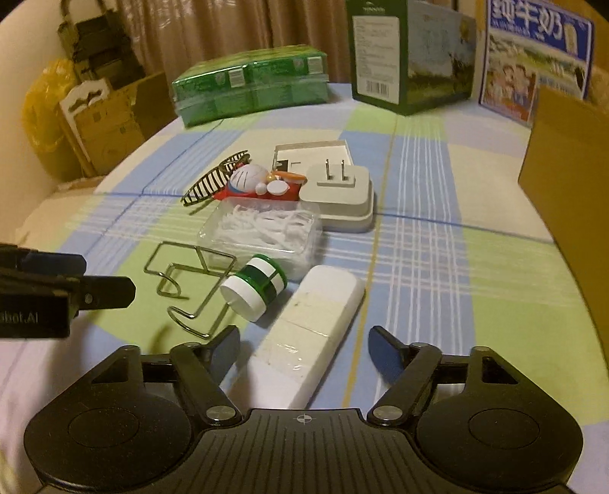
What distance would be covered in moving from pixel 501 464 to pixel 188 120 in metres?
0.55

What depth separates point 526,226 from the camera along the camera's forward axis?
0.21 meters

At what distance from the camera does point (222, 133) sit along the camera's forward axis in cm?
40.7

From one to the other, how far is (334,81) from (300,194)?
1.32m

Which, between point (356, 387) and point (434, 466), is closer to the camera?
point (434, 466)

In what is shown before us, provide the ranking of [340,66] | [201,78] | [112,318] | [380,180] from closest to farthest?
[112,318], [380,180], [201,78], [340,66]

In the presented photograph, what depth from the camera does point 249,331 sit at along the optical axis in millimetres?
177

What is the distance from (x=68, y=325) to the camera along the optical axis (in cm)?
8.8

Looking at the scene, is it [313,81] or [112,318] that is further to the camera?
[313,81]

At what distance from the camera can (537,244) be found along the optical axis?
0.20 metres

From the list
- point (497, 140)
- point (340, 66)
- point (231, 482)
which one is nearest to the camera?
point (231, 482)

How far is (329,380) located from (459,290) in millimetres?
111

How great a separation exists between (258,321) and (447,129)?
1.284 ft

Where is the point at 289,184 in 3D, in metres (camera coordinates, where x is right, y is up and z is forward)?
(-0.012, 0.065, 0.232)

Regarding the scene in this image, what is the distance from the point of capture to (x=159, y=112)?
3.168 ft

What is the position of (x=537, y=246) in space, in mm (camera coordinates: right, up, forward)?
(217, 16, 198)

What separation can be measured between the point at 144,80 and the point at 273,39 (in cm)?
65.7

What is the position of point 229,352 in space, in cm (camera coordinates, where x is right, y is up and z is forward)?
(-3.4, -4.1, 12.5)

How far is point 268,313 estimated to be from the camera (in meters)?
0.18

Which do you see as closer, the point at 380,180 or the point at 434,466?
the point at 434,466

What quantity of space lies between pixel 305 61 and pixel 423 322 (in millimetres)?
438

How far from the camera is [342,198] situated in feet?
0.72

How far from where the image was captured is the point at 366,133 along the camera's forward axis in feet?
1.17
